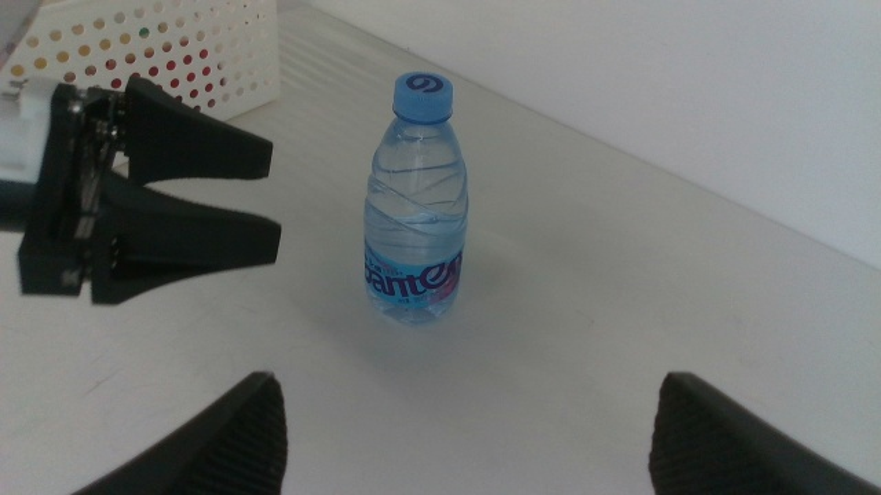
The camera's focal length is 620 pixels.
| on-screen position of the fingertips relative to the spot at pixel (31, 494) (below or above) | above |
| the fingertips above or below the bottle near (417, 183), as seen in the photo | below |
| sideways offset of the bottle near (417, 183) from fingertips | left by 0.8 inches |
